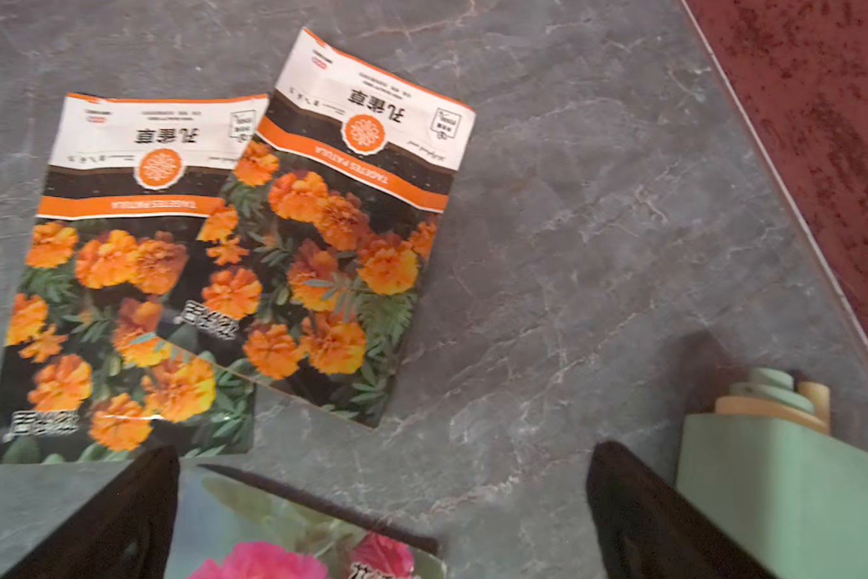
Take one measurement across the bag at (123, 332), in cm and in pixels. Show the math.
Physical size ≈ 17.4 cm
Opposite edges: (119, 459), (133, 100)
Size in pixels = √((133 − 119)² + (459 − 100)²) = 359 px
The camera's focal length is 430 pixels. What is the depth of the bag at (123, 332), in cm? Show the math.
Depth = focal length × physical size ÷ size in pixels = 430 × 17.4 ÷ 359 = 20.8 cm
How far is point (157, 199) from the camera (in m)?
0.226
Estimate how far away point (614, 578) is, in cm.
8.6
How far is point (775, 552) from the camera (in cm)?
14.5
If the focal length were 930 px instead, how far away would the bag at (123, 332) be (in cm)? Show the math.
Depth = focal length × physical size ÷ size in pixels = 930 × 17.4 ÷ 359 = 45.1 cm
